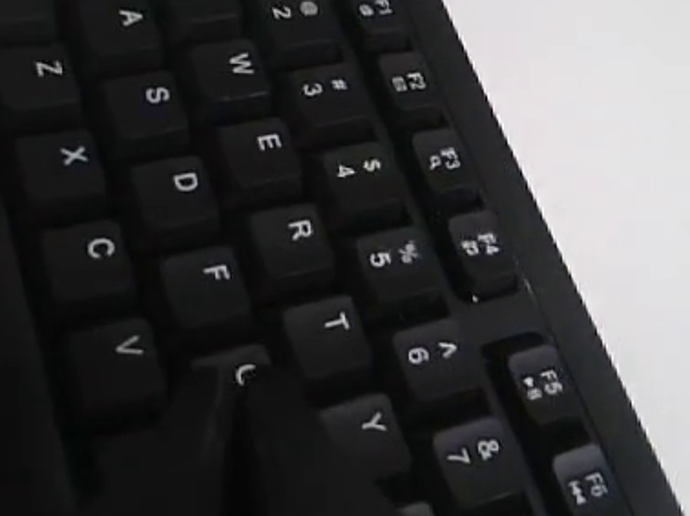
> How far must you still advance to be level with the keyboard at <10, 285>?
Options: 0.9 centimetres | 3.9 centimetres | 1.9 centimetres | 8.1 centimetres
3.9 centimetres
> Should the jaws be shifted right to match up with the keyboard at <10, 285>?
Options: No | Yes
No
